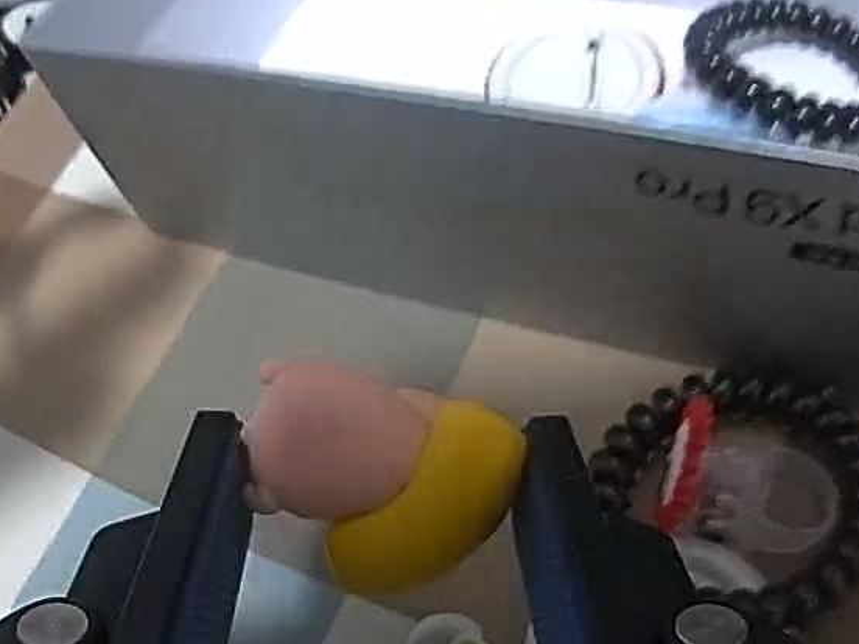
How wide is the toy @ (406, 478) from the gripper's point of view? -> 3.1 cm
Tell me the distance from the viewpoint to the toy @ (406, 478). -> 10.9 cm
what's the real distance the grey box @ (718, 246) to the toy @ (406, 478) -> 6.1 cm
